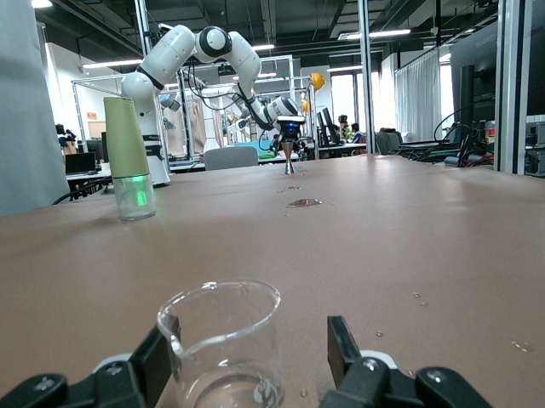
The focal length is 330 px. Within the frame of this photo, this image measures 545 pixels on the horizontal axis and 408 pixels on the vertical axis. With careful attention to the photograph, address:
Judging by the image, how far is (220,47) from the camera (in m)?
1.200

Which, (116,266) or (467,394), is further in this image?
(116,266)

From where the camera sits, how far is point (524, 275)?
26.0cm

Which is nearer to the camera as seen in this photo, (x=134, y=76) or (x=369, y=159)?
(x=134, y=76)

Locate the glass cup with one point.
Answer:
(224, 349)

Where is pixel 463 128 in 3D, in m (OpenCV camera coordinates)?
(0.687, -0.279, 1.188)

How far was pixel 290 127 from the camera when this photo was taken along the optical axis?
1183 mm

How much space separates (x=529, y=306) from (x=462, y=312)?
4.4cm

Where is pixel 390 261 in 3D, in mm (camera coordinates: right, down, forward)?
(112, 54, 319)

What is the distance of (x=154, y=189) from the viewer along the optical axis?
3.858ft

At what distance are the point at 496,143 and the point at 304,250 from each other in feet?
1.857

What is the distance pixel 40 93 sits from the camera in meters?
1.772

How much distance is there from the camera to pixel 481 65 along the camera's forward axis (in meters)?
1.149

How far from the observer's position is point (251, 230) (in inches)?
19.05

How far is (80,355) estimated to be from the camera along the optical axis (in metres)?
0.214

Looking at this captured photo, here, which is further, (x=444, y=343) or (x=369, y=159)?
(x=369, y=159)

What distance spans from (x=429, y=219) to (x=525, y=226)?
0.345 feet

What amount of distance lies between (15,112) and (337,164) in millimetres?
1558
